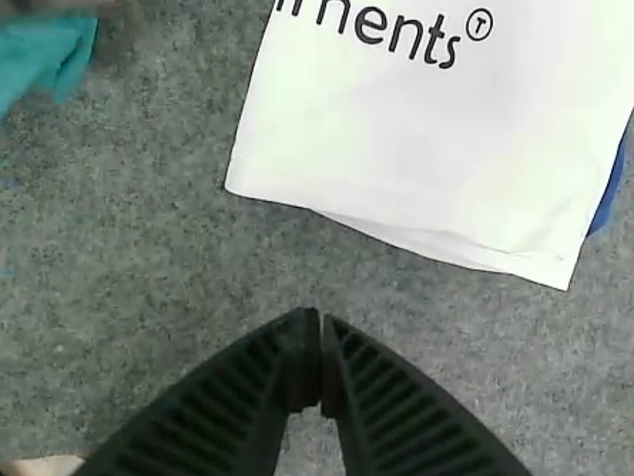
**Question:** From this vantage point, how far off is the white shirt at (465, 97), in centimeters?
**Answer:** Approximately 23.9cm

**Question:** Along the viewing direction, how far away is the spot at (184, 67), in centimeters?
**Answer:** Approximately 25.5cm

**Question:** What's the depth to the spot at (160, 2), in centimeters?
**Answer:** Approximately 25.1cm

